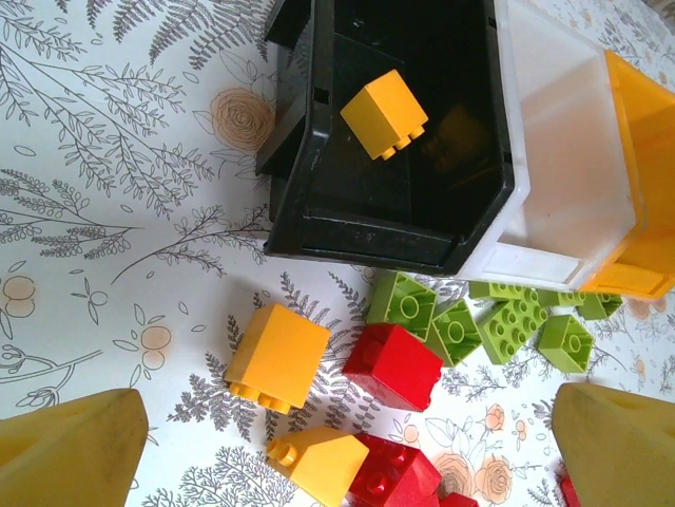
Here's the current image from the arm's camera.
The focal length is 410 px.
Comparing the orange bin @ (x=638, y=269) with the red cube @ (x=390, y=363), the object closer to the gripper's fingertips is the red cube.
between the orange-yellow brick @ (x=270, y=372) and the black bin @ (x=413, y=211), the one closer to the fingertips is the orange-yellow brick.
